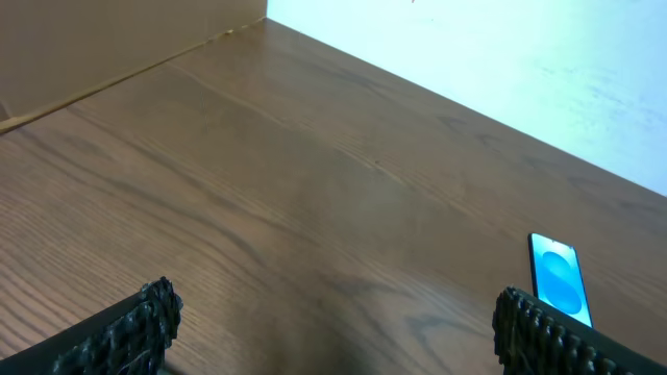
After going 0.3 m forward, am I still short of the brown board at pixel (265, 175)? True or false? true
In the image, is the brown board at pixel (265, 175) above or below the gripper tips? above
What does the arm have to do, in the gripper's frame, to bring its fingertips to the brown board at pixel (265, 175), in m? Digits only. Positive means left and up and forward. +0.105, -0.133, +0.388
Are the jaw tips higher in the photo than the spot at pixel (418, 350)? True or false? true
